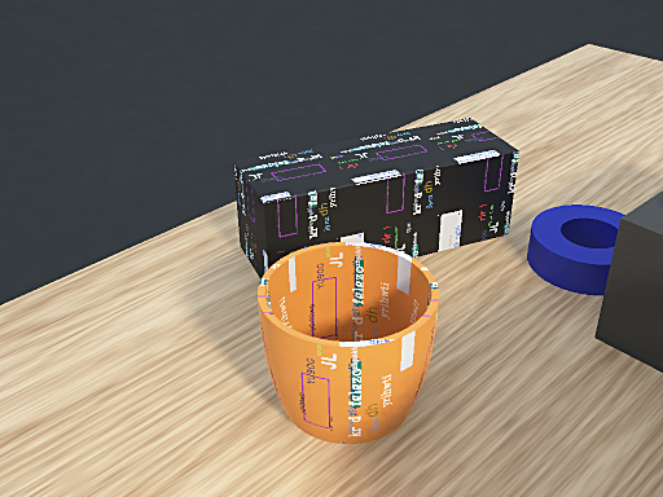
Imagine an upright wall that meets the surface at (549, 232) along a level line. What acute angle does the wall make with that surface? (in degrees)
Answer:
approx. 90 deg
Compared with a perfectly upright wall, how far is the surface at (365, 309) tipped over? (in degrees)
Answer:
approx. 8 deg
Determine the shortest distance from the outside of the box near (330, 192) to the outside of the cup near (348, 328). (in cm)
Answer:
approx. 5.0 cm
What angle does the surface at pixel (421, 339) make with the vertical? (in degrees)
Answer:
approx. 1 deg
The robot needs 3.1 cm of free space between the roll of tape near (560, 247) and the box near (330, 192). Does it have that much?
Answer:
no
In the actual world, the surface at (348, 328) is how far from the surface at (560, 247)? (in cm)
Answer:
approx. 12.7 cm
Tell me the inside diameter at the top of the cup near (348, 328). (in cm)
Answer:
approx. 6.6 cm
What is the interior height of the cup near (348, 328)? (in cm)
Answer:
approx. 5.5 cm
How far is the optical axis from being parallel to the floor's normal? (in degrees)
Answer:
approx. 58 deg
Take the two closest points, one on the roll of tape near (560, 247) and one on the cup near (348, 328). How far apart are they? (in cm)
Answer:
approx. 10.4 cm
